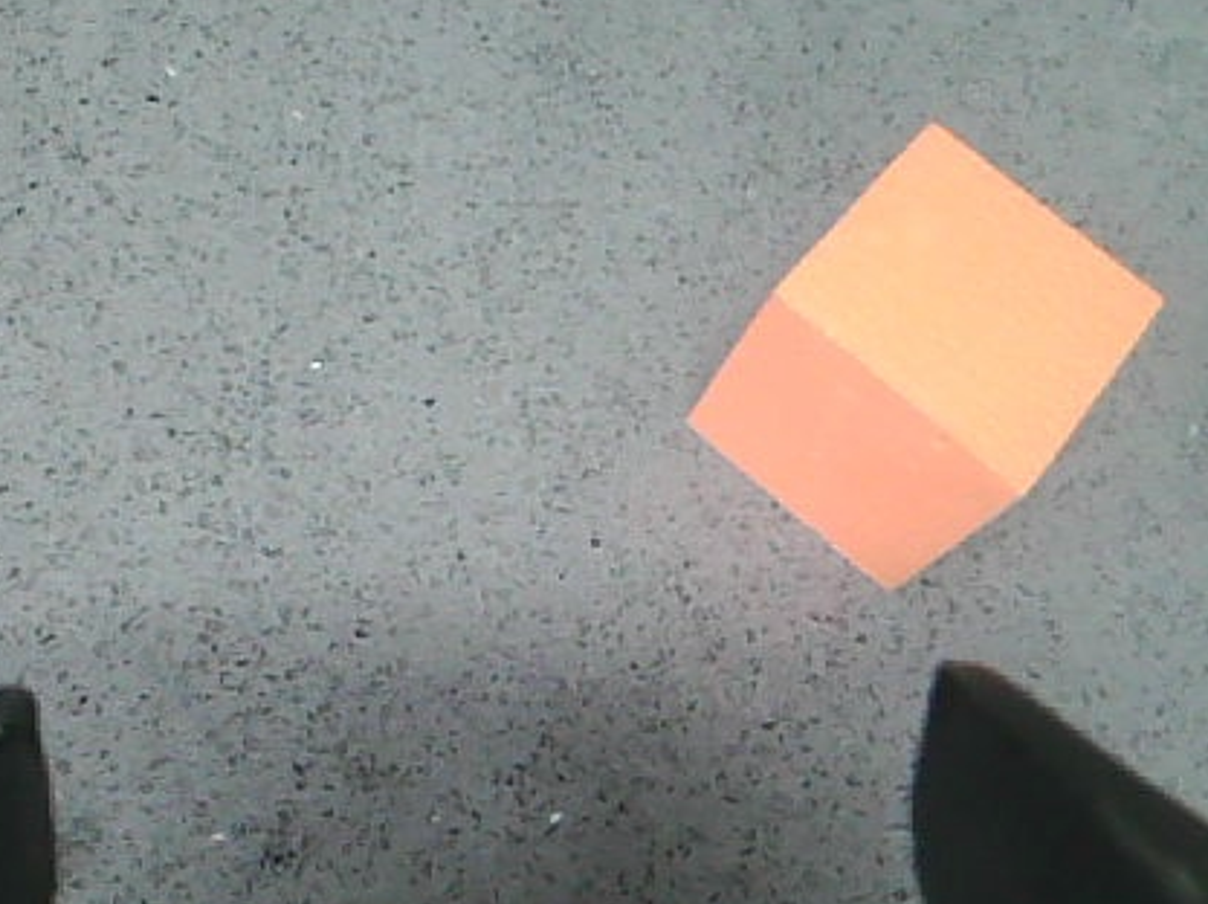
The orange cube at 905,386 narrower than 0.1 m? Return JSON.
Answer:
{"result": true}
which way must the orange cube at 905,386 travel sideways to end up centred in the photo? Return JSON.
Answer:
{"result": "left"}
